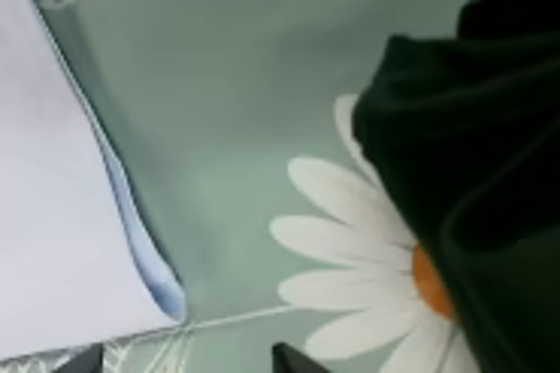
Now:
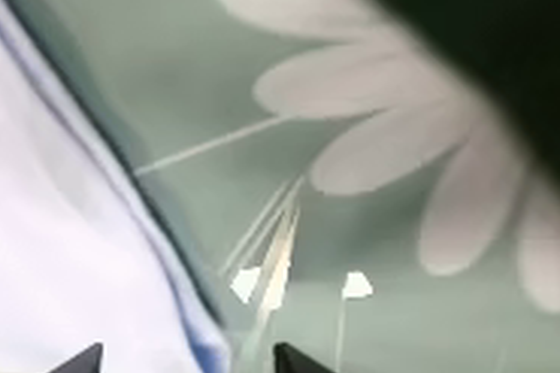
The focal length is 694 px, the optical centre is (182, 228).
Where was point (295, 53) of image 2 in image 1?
[303, 256]
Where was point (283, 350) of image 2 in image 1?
on the gripper
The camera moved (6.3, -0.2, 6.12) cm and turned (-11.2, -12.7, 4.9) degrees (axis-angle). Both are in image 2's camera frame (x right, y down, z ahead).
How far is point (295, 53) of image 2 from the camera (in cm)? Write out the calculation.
In image 1: (303, 256)
Lens distortion: small
Without the rotation = (303, 256) rotated by (11.2, 12.7, -4.9) degrees = (470, 98)
Disparity in x = 470 - 295 = 175 px
Pixels from centre = 470 - 182 = 288 px
Depth = (focal length · move right - pixels from centre · move ahead) / disparity = (694 · 6.3 - 288 · 6.12) / 175 = (4372.2 - 1762.56) / 175 = 2609.64 / 175 = 14.9 cm
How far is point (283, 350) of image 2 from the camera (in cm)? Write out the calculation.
In image 1: it moves with the camera, so can't triangulate
Depth by eye ≈ 18.8 cm
